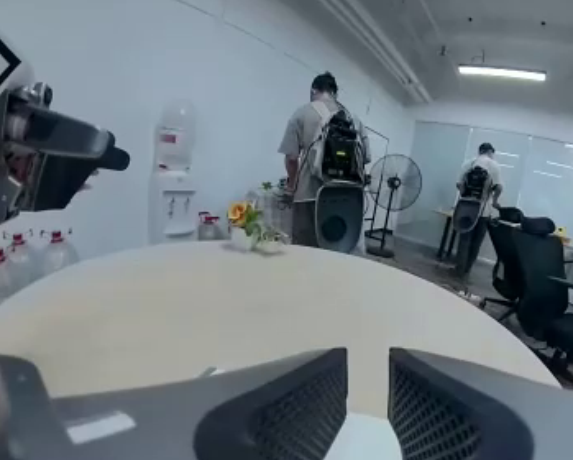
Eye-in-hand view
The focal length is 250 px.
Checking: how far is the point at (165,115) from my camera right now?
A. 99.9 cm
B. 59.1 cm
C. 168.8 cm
C
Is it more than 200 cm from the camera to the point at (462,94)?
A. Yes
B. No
A
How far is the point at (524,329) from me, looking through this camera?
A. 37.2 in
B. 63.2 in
A
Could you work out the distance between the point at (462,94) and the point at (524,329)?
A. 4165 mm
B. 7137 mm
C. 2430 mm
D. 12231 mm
A
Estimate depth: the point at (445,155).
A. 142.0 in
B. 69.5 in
A
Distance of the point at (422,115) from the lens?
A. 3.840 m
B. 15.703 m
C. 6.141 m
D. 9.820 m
A
